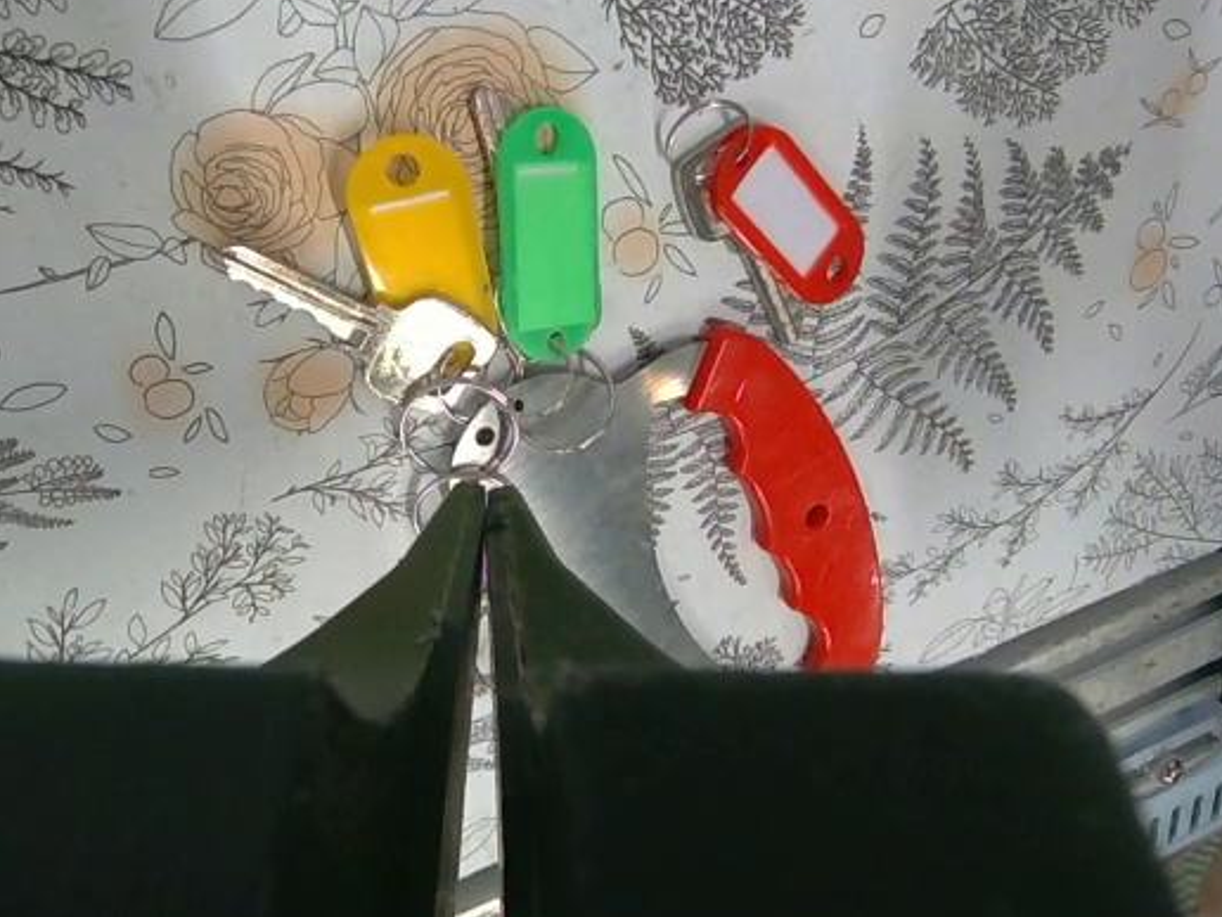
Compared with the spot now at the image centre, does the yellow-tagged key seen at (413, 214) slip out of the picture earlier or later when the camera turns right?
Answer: Earlier.
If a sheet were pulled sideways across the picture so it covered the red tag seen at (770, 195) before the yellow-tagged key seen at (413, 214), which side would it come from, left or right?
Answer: Right.
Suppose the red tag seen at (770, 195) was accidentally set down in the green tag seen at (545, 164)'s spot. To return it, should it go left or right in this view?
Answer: Right.
